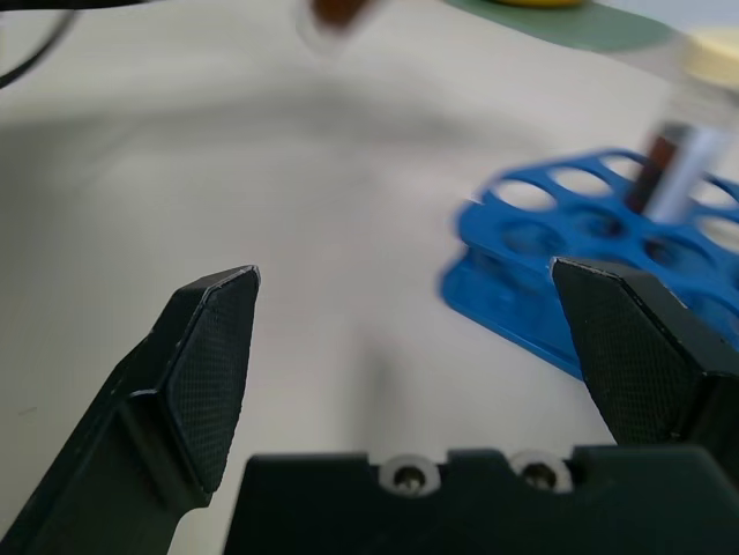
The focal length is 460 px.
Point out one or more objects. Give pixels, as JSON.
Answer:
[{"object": "rack", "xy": [554, 302]}]

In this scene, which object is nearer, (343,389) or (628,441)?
(628,441)

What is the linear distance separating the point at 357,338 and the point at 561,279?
122 mm

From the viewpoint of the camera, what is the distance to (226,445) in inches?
3.10

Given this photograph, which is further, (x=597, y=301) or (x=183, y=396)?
(x=597, y=301)

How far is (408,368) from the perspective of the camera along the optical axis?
199 millimetres

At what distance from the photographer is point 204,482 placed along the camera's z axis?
0.069 metres

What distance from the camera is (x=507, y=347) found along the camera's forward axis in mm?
213

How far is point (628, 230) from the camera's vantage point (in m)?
0.202

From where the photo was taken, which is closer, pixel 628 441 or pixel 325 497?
pixel 325 497

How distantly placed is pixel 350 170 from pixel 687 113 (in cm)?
18.3

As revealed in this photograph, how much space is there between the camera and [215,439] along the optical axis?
0.074 metres

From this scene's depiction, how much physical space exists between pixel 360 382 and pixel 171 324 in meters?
0.132

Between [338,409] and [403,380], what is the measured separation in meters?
0.031

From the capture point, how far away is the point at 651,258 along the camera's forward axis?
0.199 metres

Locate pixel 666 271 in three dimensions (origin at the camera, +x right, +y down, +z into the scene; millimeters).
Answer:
(124, -2, 187)

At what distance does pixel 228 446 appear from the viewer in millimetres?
79

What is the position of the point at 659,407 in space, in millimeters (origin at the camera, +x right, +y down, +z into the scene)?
(43, 19, 67)
